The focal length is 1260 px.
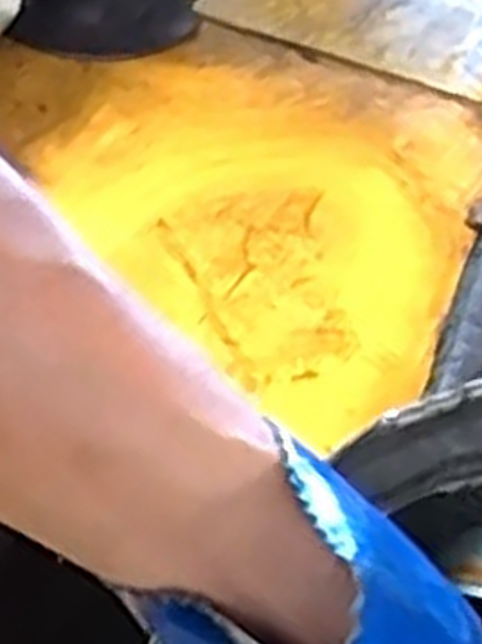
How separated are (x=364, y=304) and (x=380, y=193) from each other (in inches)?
5.90

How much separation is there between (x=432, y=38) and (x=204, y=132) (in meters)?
0.337

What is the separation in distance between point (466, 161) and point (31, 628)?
31.28 inches

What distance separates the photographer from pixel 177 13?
1.445m

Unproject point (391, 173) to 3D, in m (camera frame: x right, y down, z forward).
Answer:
(0.156, -0.153, 1.301)

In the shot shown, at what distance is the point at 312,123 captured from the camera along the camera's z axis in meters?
1.353

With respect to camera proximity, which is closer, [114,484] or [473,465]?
[114,484]

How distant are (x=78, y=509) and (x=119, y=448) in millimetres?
22

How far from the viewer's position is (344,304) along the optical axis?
1.177m

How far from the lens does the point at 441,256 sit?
1214 mm

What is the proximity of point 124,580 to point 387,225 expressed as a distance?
89.0 centimetres

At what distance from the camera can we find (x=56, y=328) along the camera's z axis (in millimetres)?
351

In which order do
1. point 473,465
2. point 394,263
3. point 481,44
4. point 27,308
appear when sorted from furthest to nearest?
point 481,44
point 394,263
point 473,465
point 27,308

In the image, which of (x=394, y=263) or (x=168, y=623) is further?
(x=394, y=263)

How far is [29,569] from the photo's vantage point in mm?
633

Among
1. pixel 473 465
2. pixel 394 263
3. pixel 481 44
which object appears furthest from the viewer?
pixel 481 44

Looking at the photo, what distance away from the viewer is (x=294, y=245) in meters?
1.219

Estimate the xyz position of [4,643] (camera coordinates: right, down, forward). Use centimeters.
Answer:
(-12.5, 16.8, 70.2)

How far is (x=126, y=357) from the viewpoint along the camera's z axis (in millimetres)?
361

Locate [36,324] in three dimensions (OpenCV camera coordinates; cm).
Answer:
(-5.6, 0.0, 34.8)

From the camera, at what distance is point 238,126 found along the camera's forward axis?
134.1 cm
